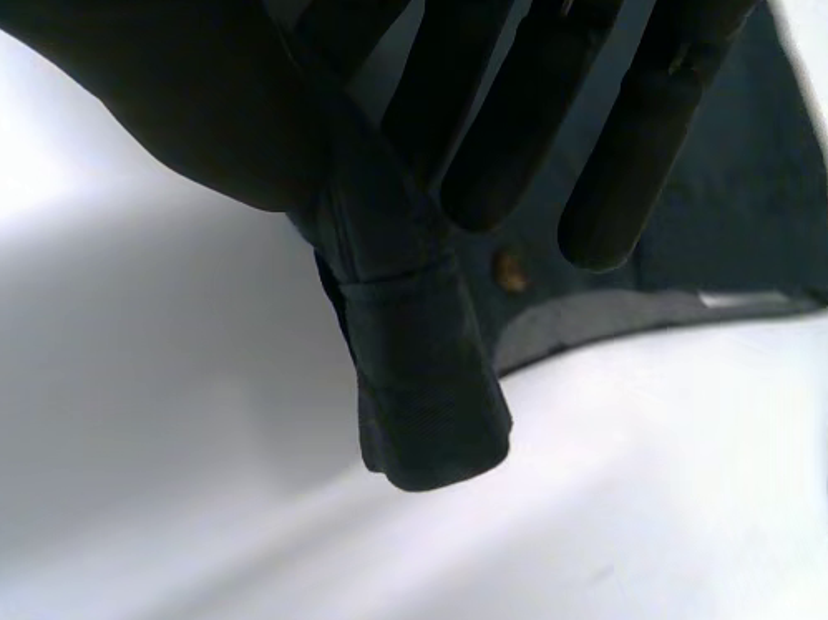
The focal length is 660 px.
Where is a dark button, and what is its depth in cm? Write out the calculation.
Position in the image: (506, 264)
Opposite edges: (499, 251), (518, 293)
Span in pixels = √((518 − 499)² + (293 − 251)²) = 46 px
Real span ≈ 2.0 cm
Depth = focal length × real span / span in pixels = 660 × 2.0 / 46 = 28.7 cm
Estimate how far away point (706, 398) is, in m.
0.31
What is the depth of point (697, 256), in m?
0.34
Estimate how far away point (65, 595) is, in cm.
17.9
